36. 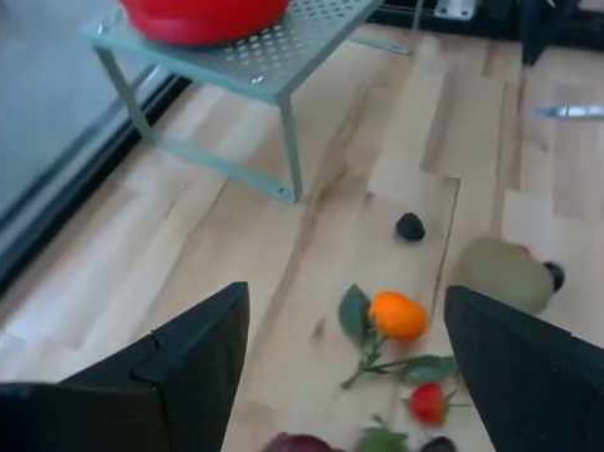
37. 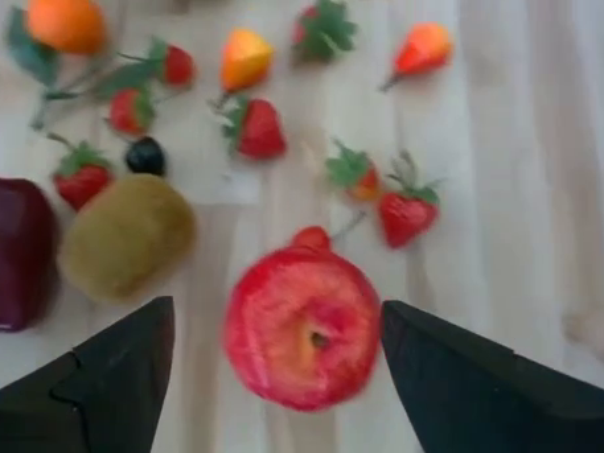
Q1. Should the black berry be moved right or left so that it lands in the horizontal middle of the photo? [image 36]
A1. left

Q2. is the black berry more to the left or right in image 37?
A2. left

